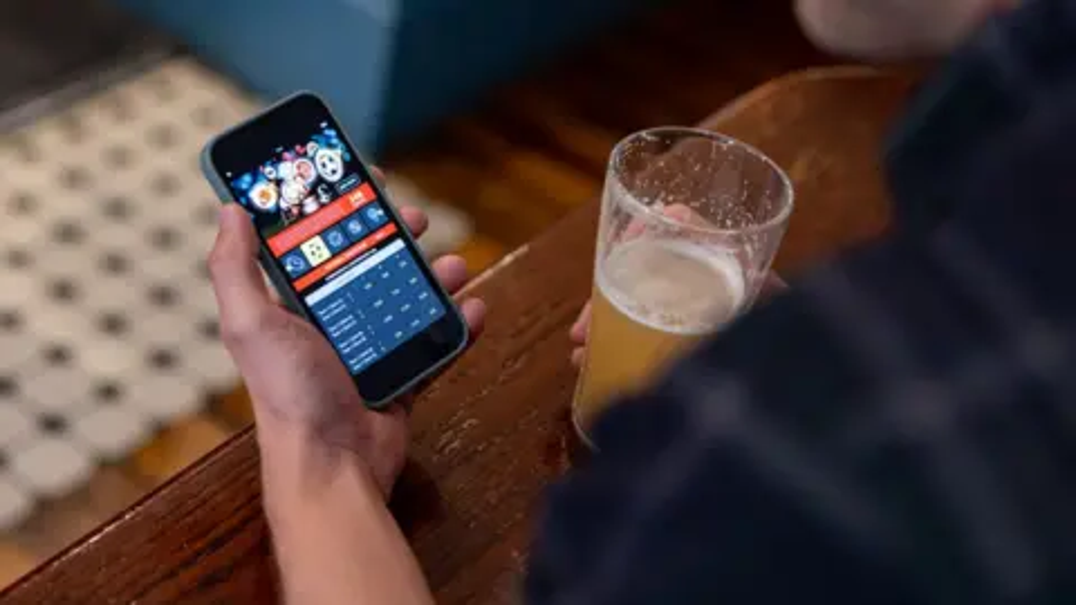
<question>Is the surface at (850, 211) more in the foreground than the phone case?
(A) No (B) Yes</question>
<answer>A</answer>
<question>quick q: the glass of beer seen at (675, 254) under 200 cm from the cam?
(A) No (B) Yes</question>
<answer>B</answer>
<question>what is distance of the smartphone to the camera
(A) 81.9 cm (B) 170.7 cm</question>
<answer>A</answer>
